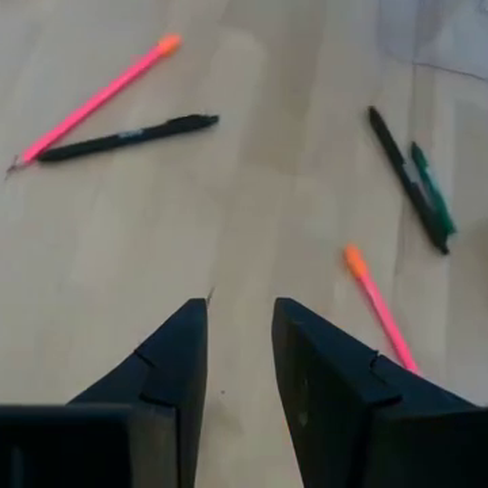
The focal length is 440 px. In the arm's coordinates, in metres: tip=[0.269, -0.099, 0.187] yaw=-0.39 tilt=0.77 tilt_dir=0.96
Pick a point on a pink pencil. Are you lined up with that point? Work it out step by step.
Pink pencil: pixel (166, 46)
Spot straight below the gripper: (155, 392)
Error right in the picture ≈ -0.002 m
Error up in the picture ≈ 0.284 m
Picture right, in the arm's axes = (cos(yaw), sin(yaw)) = (cos(-0.39), sin(-0.39)) = (0.925, -0.380)
Picture up, in the arm's axes = (-sin(yaw), cos(yaw)) = (0.380, 0.925)
Move = error right · picture right + error up · picture up = -0.002 · (0.925, -0.380) + 0.284 · (0.380, 0.925) = (0.106, 0.263) m
Target = tip + move = (0.269, -0.099) + (0.106, 0.263) = (0.375, 0.164) m
Distance to move = √(0.106² + 0.263²) = 0.284 m
Lined up (within 0.02 m)? 0.284 ≥ 0.02, so no
